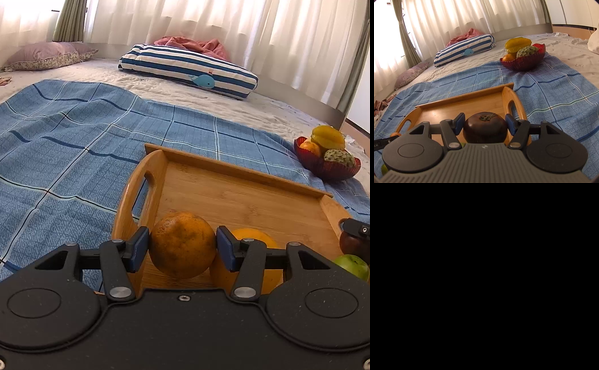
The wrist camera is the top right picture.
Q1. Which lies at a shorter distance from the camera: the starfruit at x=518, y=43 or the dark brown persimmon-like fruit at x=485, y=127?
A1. The dark brown persimmon-like fruit

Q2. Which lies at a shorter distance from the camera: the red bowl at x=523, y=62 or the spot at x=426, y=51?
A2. The red bowl at x=523, y=62

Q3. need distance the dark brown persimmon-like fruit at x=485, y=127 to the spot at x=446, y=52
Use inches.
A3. 43.7 in

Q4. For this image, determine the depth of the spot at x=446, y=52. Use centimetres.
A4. 103.3 cm

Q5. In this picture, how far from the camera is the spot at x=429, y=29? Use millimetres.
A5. 1290 mm

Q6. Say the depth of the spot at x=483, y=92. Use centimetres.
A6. 30.7 cm

